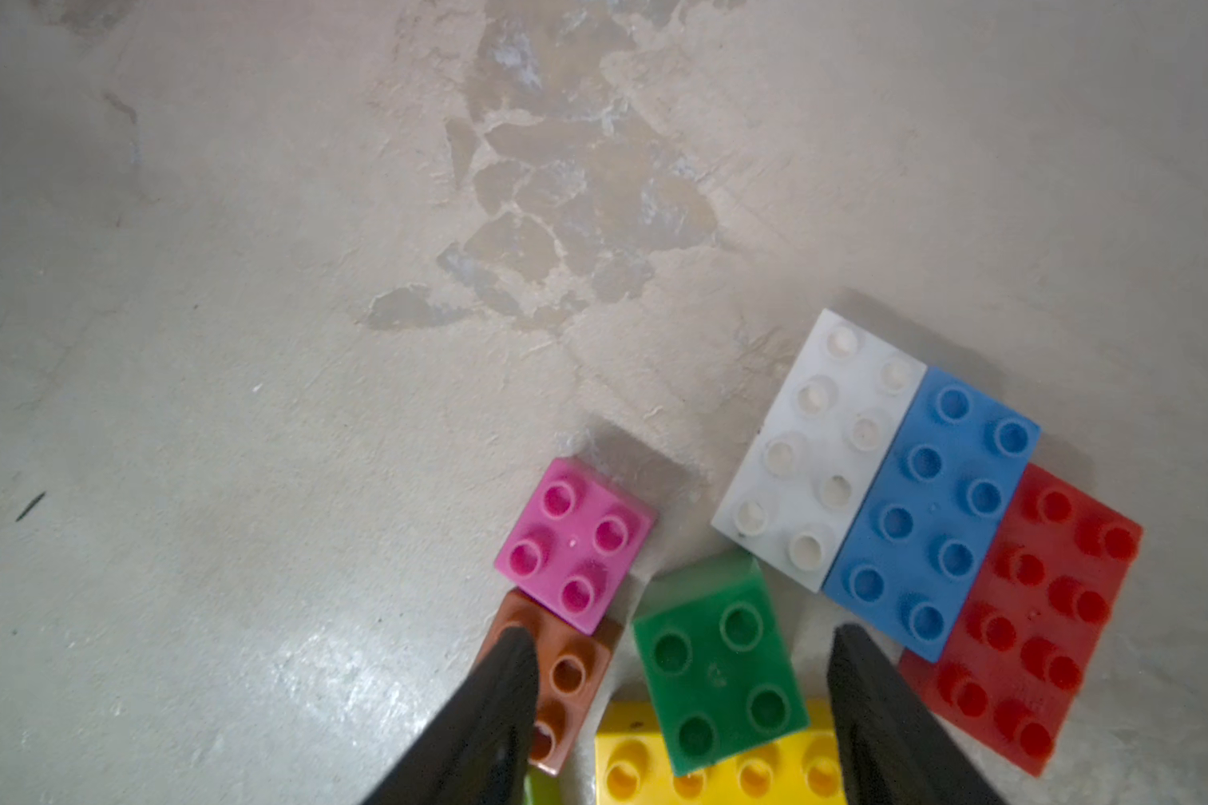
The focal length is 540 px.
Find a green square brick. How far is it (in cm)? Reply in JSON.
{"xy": [726, 696], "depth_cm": 11.9}
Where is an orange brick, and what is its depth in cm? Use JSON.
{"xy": [572, 653], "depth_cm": 13.6}
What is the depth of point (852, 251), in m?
0.173
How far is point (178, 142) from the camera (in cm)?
19.2
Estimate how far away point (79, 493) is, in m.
0.174
